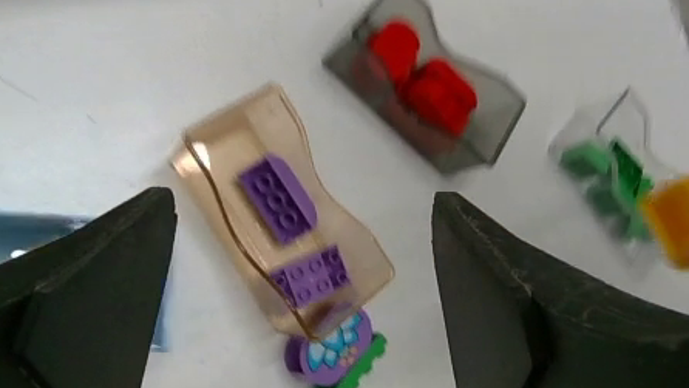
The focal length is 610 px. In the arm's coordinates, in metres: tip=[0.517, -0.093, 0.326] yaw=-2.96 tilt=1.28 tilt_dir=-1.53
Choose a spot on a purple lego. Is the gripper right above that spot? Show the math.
Purple lego: at (269, 184)
Going straight down, the gripper lands at: (116, 303)
Offset right in the image ≈ 0.096 m
Offset up in the image ≈ 0.089 m
Image right, in the arm's axes = (cos(yaw), sin(yaw)) = (cos(-2.96), sin(-2.96)) = (-0.984, -0.181)
Image up, in the arm's axes = (-sin(yaw), cos(yaw)) = (0.181, -0.984)
Move = offset right × image right + offset up × image up = 0.096 × (-0.984, -0.181) + 0.089 × (0.181, -0.984) = (-0.078, -0.105) m
New position = tip + move = (0.517, -0.093) + (-0.078, -0.105) = (0.439, -0.198) m
Distance to move = √((-0.078)² + (-0.105)²) = 0.131 m
Lined up (within 0.02 m)? 0.131 ≥ 0.02, so no
